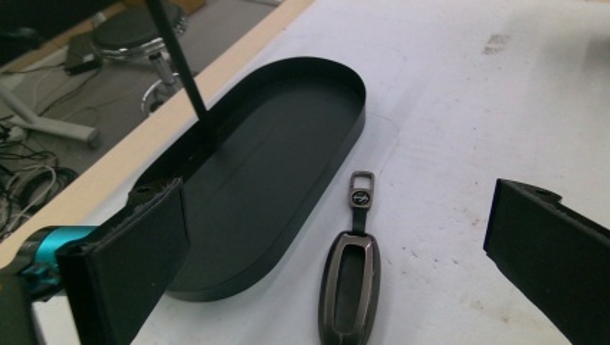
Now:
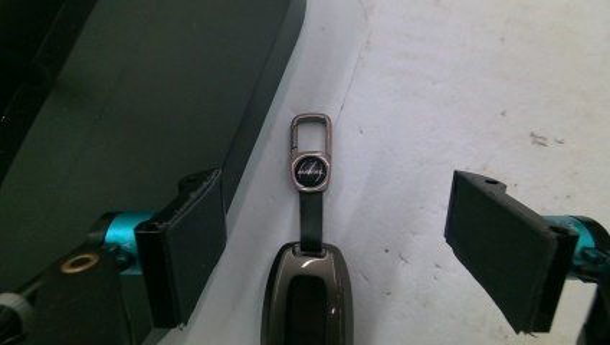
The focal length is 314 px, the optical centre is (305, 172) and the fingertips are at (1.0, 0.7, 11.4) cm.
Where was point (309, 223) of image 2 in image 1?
[357, 222]
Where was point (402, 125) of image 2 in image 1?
[416, 183]
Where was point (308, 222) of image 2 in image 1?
[357, 222]
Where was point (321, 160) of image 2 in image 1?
[367, 193]
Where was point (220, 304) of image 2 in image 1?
[295, 268]
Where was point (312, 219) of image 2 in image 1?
[360, 221]
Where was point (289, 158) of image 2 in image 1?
[348, 192]
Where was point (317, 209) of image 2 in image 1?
[363, 216]
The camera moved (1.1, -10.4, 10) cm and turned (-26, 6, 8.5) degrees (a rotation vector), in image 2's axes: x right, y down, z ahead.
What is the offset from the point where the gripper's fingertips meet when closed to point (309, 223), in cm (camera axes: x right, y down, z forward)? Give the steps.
In image 1: (357, 222)
Lens distortion: small
Corrected for the turn = (357, 222) rotated by (26, -6, -8.5) degrees = (321, 71)
Disparity in y = 71 − 223 = -152 px
Pixels from centre = 71 − 172 = -101 px
Depth = (focal length × move down − pixels from centre × move ahead) / disparity = (314 × (-10.4) − (-101) × 10) / (-152) = (-3265.6 − (-1010)) / (-152) = -2255.6 / (-152) = 14.8 cm
Right of the camera = (x − centre x) × depth / focal length = (309 − 305) × 14.8 / 314 = 0.2 cm
Down from the camera = (y − centre y) × depth / focal length = (223 − 172) × 14.8 / 314 = 2.4 cm
Offset = (right, down, depth) − fingertips = (0.2, 2.4, 14.8) − (1.0, 0.7, 11.4) = (-0.8, 1.7, 3.4) cm
Would closing now pinch that exact spot? no
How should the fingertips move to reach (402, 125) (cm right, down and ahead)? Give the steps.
In image 1: (416, 183)
Lens distortion: small
Corrected for the turn = (416, 183) rotated by (26, -6, -8.5) degrees = (378, 19)
Disparity in y = 19 − 125 = -106 px
Pixels from centre = 19 − 172 = -153 px
Depth = (focal length × move down − pixels from centre × move ahead) / disparity = (314 × (-10.4) − (-153) × 10) / (-106) = (-3265.6 − (-1530)) / (-106) = -1735.6 / (-106) = 16.4 cm
Right of the camera = (x − centre x) × depth / focal length = (402 − 305) × 16.4 / 314 = 5.1 cm
Down from the camera = (y − centre y) × depth / focal length = (125 − 172) × 16.4 / 314 = -2.5 cm
Offset = (right, down, depth) − fingertips = (5.1, -2.5, 16.4) − (1.0, 0.7, 11.4) = (4.1, -3.2, 5.0) cm
Would closing now pinch that exact spot? no
